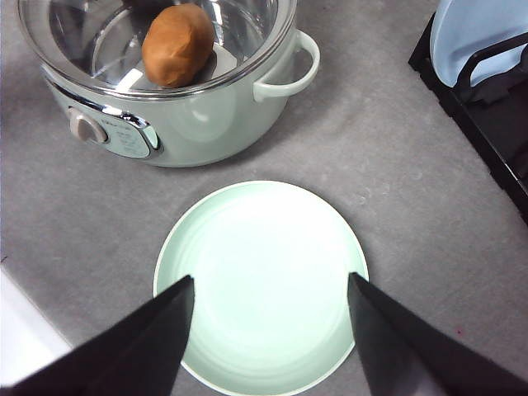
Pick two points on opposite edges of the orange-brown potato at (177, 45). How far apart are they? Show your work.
Actual size ≈ 7.3 cm
Opposite edges: (142, 45), (213, 45)
Apparent size = 213 − 142 = 71 px
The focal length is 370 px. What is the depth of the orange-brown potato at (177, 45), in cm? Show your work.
Distance from the camera = focal length × actual size ÷ apparent size = 370 × 7.3 ÷ 71 = 38.0 cm
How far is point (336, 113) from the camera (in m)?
0.45
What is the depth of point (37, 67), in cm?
46.3
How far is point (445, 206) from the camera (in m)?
0.41
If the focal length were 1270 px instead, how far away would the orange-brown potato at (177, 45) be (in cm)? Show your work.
Distance from the camera = focal length × actual size ÷ apparent size = 1270 × 7.3 ÷ 71 = 130.6 cm
